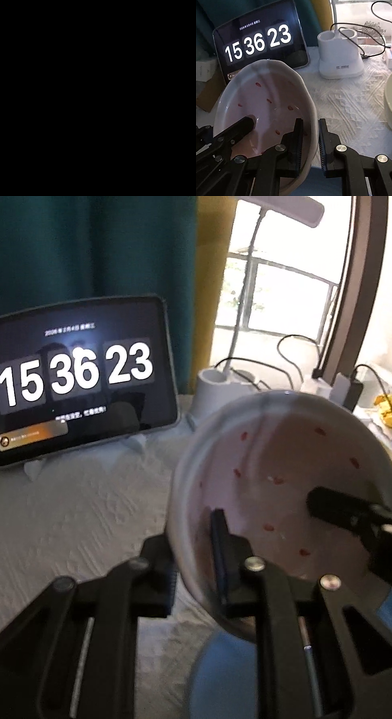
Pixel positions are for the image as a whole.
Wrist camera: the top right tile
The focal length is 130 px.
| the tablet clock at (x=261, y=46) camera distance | 31 cm |
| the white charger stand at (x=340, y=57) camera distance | 27 cm |
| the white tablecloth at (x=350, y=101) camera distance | 23 cm |
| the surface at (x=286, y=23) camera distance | 28 cm |
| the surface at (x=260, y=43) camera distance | 30 cm |
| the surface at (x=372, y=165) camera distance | 6 cm |
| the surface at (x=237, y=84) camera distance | 14 cm |
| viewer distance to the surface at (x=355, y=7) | 125 cm |
